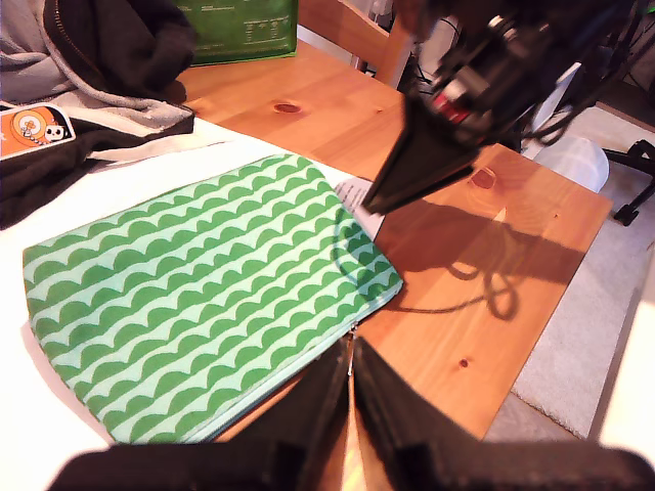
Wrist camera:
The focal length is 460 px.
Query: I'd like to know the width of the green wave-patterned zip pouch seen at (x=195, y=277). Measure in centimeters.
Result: 14.5 cm
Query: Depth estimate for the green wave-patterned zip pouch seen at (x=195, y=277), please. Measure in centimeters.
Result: 29.5 cm
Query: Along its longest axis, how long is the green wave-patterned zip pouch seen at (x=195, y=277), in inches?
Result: 8.6 in
